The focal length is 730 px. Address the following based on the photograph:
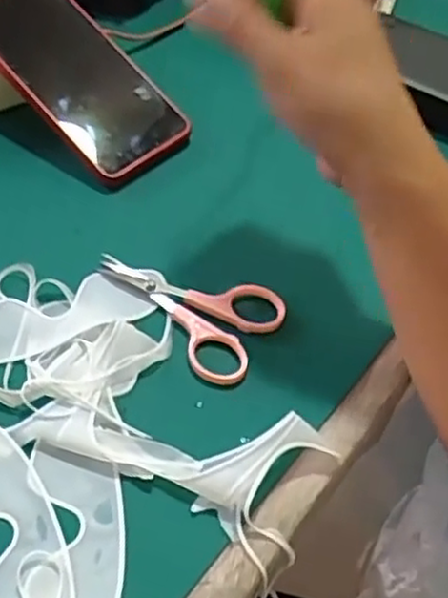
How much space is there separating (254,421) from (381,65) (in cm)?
18.0

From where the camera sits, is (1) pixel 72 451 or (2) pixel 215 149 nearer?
(1) pixel 72 451

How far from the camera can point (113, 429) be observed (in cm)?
36.7

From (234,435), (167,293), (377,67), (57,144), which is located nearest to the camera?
(377,67)

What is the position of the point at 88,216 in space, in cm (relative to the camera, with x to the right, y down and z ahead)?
(-8.9, -5.3, 47.4)

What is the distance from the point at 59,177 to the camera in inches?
19.17

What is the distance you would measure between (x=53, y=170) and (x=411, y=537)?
62.4cm

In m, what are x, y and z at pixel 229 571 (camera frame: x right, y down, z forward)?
(0.002, 0.124, 0.326)

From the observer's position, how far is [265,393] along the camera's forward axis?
386mm

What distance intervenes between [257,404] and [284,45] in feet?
0.574

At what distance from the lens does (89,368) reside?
0.384 m

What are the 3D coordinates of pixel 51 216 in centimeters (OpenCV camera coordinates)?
(-11.4, -5.4, 47.9)

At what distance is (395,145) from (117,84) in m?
0.252

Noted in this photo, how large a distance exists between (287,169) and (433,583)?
557 millimetres

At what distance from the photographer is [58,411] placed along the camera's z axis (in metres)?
0.365

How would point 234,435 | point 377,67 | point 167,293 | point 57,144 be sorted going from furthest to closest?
1. point 57,144
2. point 167,293
3. point 234,435
4. point 377,67

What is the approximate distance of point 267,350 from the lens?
400 mm

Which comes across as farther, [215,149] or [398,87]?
[215,149]

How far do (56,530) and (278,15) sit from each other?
0.878 feet

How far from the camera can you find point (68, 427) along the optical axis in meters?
0.358

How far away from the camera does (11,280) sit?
429 mm

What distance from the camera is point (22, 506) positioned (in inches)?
13.33

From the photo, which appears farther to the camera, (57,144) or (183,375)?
(57,144)
